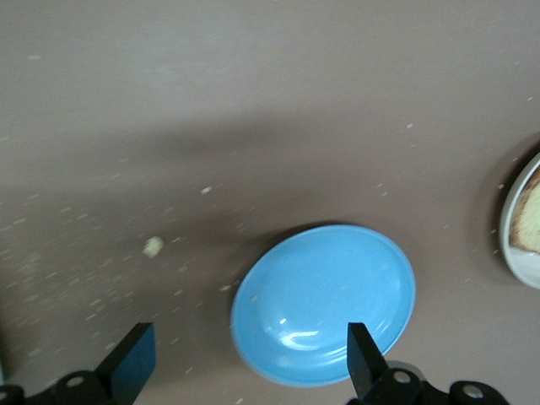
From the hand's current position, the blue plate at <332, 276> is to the right.
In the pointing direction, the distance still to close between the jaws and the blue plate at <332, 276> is 189 millimetres.
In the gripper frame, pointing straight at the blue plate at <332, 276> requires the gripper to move down.
